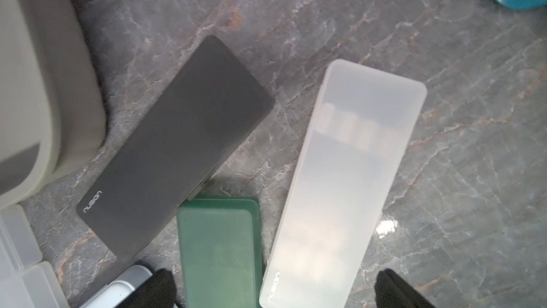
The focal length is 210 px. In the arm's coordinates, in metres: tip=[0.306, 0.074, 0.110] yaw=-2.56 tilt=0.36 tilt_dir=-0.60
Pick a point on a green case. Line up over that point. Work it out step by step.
Green case: at (219, 222)
Spot straight below the gripper: (287, 214)
Gap right in the picture ~ -0.057 m
Gap up in the picture ~ -0.008 m
Picture right, in the arm's axes = (cos(yaw), sin(yaw)) = (cos(-2.56), sin(-2.56)) = (-0.836, -0.549)
Picture up, in the arm's axes = (-sin(yaw), cos(yaw)) = (0.549, -0.836)
Move = gap right * picture right + gap up * picture up = -0.057 * (-0.836, -0.549) + (-0.008) * (0.549, -0.836) = (0.043, 0.038) m
New position = tip + move = (0.306, 0.074) + (0.043, 0.038) = (0.349, 0.112) m
Distance to move = sqrt(0.043**2 + 0.038**2) = 0.057 m
Lined up before moving (within 0.02 m)? 0.057 >= 0.02, so no
